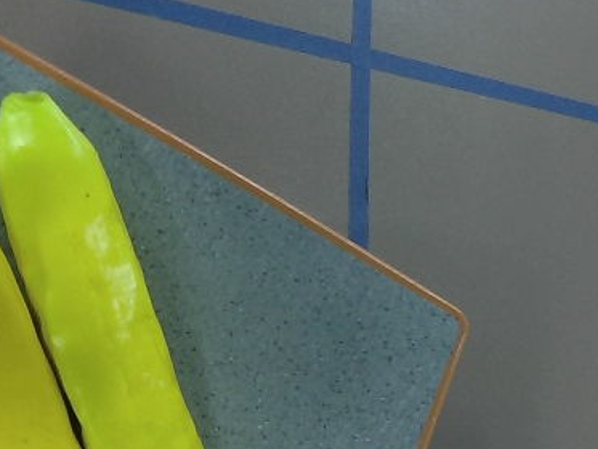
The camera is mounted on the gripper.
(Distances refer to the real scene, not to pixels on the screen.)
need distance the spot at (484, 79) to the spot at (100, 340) Measured in 3D, the distance from the spot at (484, 79) to the spot at (100, 340) is 9.8 inches.
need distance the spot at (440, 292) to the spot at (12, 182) Measured in 3D, the distance from the spot at (440, 292) to the spot at (12, 182) is 8.0 inches.
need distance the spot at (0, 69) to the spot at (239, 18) Measured in 3D, the distance from the spot at (0, 69) to the spot at (239, 18) is 5.1 inches.
